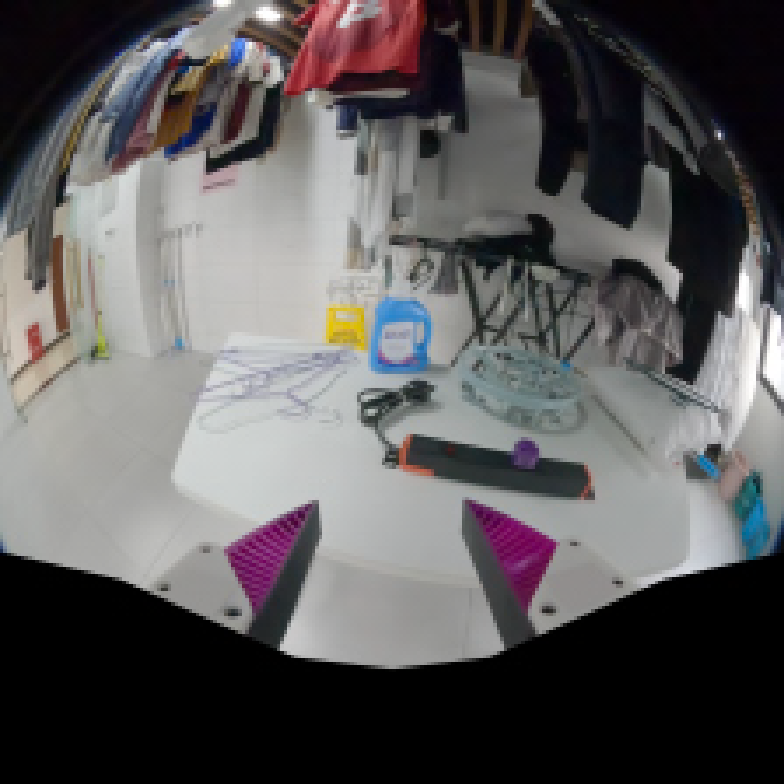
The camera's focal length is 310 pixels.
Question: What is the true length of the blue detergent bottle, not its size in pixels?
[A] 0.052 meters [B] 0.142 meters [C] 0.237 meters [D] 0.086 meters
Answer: C

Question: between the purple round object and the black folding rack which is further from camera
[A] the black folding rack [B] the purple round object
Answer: A

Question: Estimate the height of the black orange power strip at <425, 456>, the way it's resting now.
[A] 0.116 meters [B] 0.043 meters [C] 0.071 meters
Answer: B

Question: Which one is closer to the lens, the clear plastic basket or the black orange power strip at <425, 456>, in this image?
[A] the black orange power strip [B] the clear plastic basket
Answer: A

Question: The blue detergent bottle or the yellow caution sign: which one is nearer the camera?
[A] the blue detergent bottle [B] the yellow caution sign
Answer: A

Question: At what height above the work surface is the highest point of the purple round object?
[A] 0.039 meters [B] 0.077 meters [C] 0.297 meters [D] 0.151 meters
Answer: B

